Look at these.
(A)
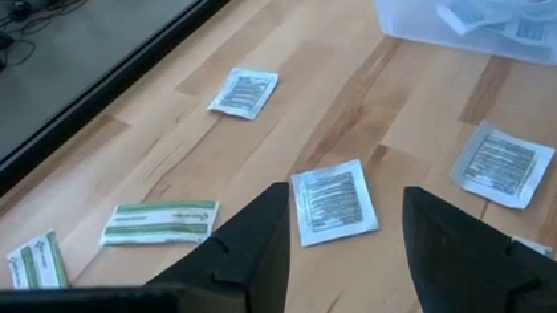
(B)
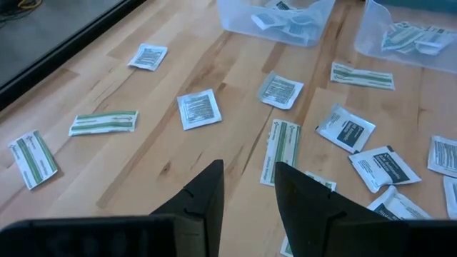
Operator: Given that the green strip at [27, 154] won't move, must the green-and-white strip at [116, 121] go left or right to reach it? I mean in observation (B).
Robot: left
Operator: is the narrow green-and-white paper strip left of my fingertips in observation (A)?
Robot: yes
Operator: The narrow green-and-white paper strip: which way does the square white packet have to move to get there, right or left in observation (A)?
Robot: left
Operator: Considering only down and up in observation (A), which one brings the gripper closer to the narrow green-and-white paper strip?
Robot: down
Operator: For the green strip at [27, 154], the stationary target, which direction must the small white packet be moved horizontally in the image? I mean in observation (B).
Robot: left
